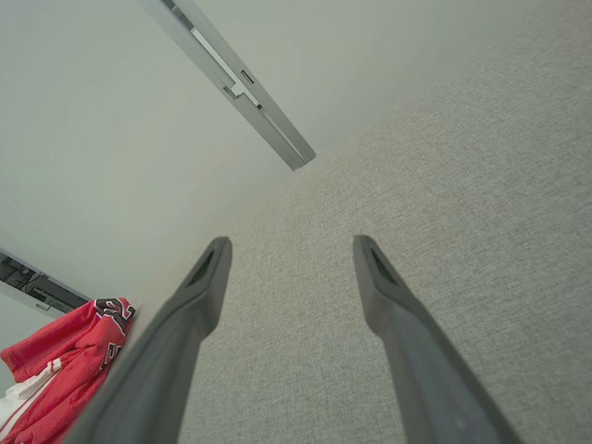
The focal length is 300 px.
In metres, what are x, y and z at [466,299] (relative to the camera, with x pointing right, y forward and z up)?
(0.100, 0.182, -0.045)

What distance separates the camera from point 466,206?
0.725 ft

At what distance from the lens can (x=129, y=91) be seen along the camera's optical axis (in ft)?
2.246

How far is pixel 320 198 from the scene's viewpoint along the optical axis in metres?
0.351

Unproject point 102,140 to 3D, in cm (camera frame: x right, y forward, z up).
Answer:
(-50.4, 76.0, 21.3)

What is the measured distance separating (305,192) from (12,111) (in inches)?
32.88

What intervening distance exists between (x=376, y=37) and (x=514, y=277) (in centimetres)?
60.4

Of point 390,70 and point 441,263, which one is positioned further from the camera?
point 390,70

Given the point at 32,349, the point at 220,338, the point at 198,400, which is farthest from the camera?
the point at 32,349

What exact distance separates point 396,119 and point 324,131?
0.391m

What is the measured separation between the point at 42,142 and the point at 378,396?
980mm

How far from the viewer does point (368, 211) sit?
0.283 metres

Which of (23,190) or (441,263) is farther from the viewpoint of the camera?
(23,190)

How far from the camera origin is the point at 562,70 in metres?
0.248

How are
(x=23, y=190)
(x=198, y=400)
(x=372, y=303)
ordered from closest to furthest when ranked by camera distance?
(x=372, y=303) → (x=198, y=400) → (x=23, y=190)

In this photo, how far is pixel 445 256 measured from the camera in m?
0.207

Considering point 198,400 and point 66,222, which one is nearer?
point 198,400

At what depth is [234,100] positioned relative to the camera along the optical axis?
0.701 meters

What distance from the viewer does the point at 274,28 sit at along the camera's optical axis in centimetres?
61.2

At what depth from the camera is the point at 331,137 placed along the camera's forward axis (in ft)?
2.476

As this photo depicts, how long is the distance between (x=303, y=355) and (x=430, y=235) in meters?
0.129

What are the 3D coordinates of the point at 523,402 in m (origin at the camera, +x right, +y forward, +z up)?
(0.106, 0.142, -0.084)

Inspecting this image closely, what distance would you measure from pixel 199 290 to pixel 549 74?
324mm
